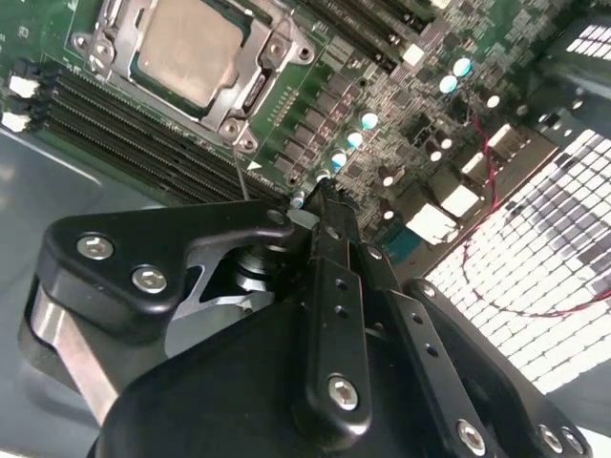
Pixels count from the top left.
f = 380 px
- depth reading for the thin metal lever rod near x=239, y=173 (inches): 9
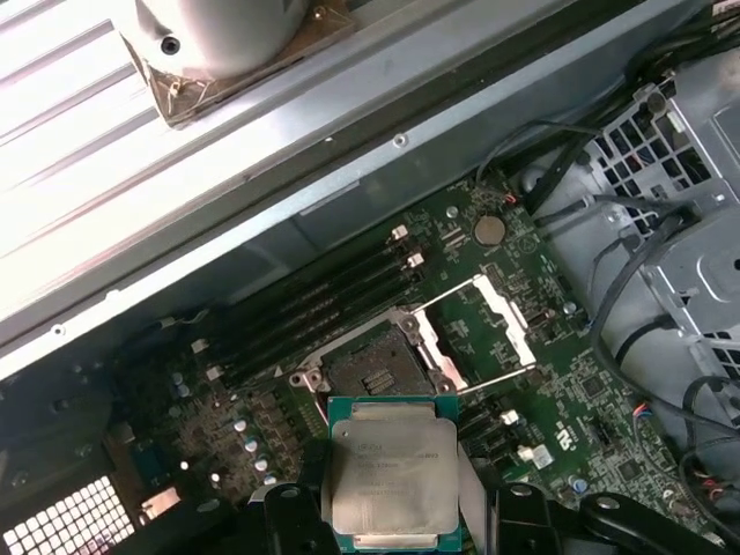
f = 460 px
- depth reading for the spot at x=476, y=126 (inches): 9
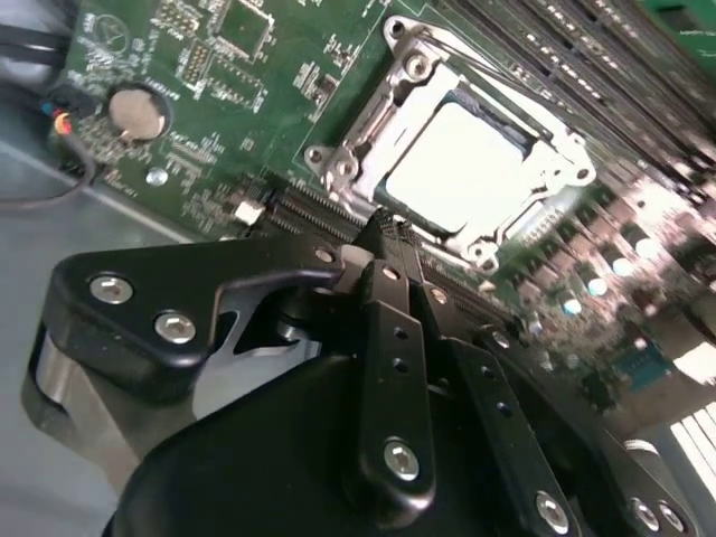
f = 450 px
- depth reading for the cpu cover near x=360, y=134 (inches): 7
